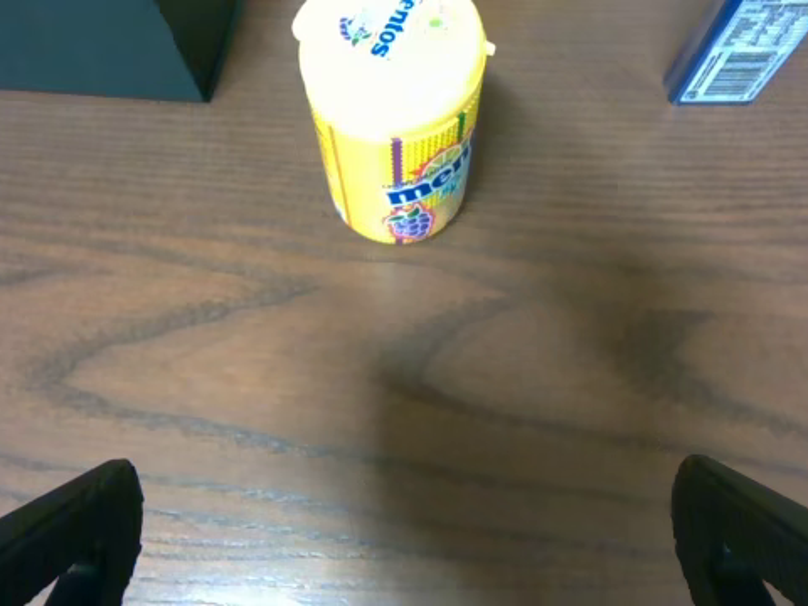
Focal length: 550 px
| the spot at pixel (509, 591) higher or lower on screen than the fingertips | lower |
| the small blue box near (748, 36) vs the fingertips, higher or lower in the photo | higher |
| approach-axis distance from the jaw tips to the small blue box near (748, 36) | 6.7in |
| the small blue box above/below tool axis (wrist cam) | up by 3.1in |
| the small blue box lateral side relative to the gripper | right |
